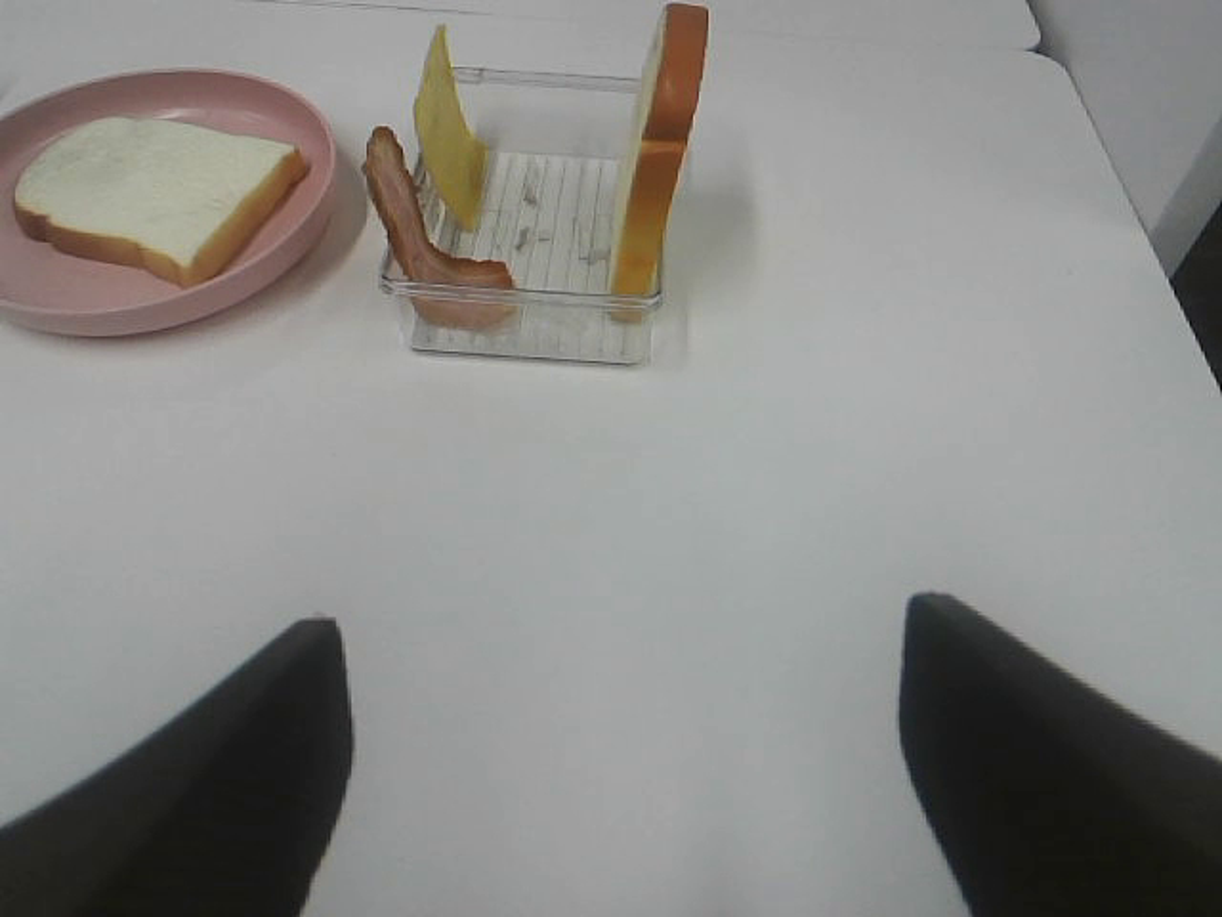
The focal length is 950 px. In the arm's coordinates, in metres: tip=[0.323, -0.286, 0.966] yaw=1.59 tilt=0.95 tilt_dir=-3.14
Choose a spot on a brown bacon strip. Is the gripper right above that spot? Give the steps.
Brown bacon strip: at (392, 190)
Where the gripper would land: (572, 915)
Error right in the image ≈ -0.088 m
Error up in the image ≈ 0.294 m
Image right, in the arm's axes = (cos(yaw), sin(yaw)) = (cos(1.59), sin(1.59)) = (-0.019, 1.000)
Image up, in the arm's axes = (-sin(yaw), cos(yaw)) = (-1.000, -0.019)
Move = error right × image right + error up × image up = -0.088 × (-0.019, 1.000) + 0.294 × (-1.000, -0.019) = (-0.292, -0.094) m
New position = tip + move = (0.323, -0.286) + (-0.292, -0.094) = (0.031, -0.380) m
Distance to move = √((-0.292)² + (-0.094)²) = 0.307 m
Lined up (within 0.02 m)? 0.307 ≥ 0.02, so no
